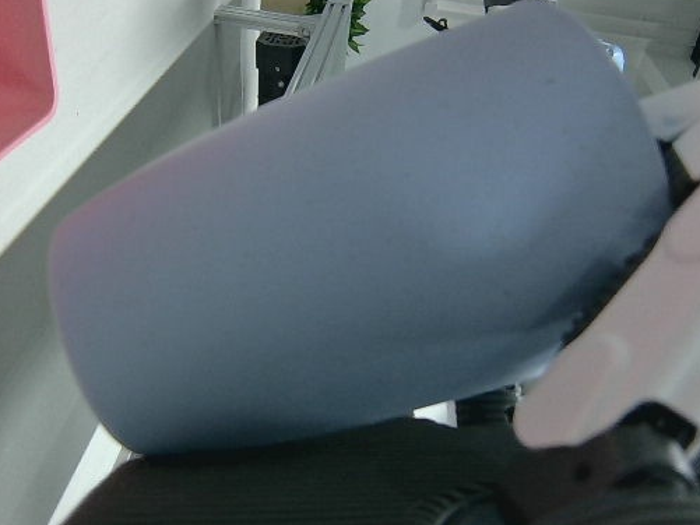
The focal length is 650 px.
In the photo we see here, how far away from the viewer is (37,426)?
2.009 ft

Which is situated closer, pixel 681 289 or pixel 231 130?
pixel 681 289

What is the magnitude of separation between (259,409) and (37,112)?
10.52 inches

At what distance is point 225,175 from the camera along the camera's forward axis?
113 millimetres

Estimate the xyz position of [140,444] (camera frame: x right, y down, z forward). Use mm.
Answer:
(-39, 34, 119)

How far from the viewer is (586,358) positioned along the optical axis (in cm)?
8.3

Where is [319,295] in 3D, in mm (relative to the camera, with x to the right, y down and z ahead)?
(-5, 5, 105)

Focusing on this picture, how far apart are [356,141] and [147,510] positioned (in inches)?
2.50

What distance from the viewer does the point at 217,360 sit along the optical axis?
4.34 inches

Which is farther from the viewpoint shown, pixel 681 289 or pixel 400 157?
pixel 400 157

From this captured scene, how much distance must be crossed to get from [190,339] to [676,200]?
8.3cm

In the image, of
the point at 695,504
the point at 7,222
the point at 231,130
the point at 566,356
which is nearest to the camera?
the point at 695,504

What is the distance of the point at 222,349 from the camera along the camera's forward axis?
10.9cm

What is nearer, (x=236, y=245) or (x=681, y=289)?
(x=681, y=289)

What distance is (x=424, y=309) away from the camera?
0.105 m

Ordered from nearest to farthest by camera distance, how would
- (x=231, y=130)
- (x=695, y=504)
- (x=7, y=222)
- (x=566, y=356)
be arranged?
(x=695, y=504) < (x=566, y=356) < (x=231, y=130) < (x=7, y=222)

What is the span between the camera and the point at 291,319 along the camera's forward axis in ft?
0.347

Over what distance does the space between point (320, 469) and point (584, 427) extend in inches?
1.57

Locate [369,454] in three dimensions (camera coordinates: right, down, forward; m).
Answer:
(0.003, 0.030, 0.103)

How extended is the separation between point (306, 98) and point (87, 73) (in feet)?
1.709

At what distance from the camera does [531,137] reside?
0.103 meters

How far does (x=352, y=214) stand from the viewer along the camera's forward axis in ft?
0.342

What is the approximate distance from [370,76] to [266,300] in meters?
0.047
